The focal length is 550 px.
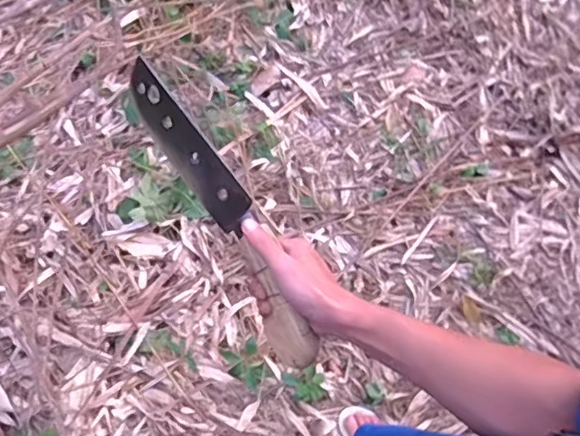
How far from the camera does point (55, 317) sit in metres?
1.514

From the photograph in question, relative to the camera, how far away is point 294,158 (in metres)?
1.742

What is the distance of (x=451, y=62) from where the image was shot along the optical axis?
6.480ft

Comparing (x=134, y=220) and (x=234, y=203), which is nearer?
(x=234, y=203)

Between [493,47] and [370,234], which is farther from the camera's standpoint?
[493,47]

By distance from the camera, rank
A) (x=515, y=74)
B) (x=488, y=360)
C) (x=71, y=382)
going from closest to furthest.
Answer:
(x=488, y=360) < (x=71, y=382) < (x=515, y=74)

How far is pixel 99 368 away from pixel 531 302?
1220 millimetres

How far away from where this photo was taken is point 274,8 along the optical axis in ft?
6.659

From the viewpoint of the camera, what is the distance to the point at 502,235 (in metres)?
1.673

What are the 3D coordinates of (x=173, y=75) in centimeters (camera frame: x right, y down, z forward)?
(-39.8, -48.6, 186.6)

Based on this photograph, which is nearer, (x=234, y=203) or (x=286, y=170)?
(x=234, y=203)

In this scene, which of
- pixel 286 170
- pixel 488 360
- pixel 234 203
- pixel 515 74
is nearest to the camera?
pixel 488 360

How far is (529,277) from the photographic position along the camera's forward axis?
1.610 meters

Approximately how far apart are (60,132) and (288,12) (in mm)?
924

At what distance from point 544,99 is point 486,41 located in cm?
30.8

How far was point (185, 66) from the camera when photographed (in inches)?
75.01

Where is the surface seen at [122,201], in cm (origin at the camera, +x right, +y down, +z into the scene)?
(-51.7, -5.1, 168.3)

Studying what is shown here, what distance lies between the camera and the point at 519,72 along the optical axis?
1963 millimetres

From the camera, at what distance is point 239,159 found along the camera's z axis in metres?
1.770

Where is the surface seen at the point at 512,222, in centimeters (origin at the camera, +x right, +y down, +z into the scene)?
(68.9, 1.5, 169.0)

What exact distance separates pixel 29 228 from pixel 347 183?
98.5 cm

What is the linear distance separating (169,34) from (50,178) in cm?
62.6

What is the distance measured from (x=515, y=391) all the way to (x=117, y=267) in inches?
52.89
